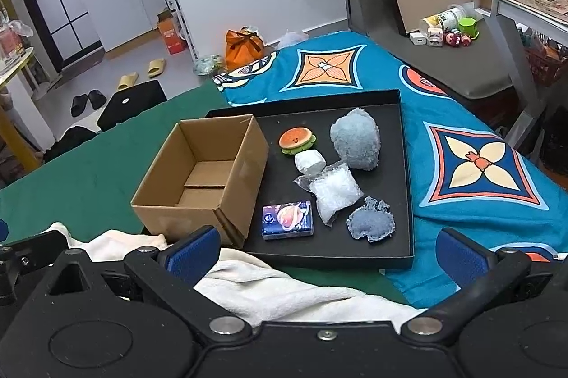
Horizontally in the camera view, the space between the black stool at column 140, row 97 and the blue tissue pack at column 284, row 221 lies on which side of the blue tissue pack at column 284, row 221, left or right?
left
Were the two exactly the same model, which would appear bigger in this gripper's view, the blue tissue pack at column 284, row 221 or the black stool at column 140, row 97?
the blue tissue pack
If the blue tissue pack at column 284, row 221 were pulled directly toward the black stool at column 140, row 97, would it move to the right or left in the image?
left
